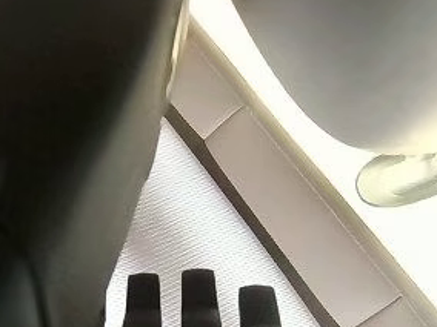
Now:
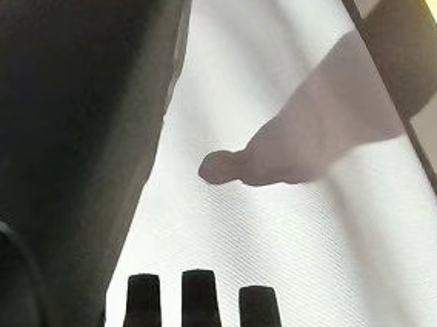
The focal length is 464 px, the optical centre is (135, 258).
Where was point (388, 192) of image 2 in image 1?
[157, 182]
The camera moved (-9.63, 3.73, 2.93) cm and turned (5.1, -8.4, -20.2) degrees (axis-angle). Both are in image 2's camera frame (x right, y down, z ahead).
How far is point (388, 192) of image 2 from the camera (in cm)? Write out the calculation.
Same point in image 1: (157, 182)
Lens distortion: small
Corrected for the turn = (157, 182) rotated by (-5.1, 8.4, 20.2) degrees = (242, 246)
Parallax in x = 242 - 388 = -146 px
Pixels from centre = 242 - 135 = 107 px
Depth = (focal length * move right - pixels from centre * move ahead) / parallax = (464 * (-9.63) - 107 * 2.93) / (-146) = (-4468.32 - 313.51) / (-146) = -4781.83 / (-146) = 32.8 cm
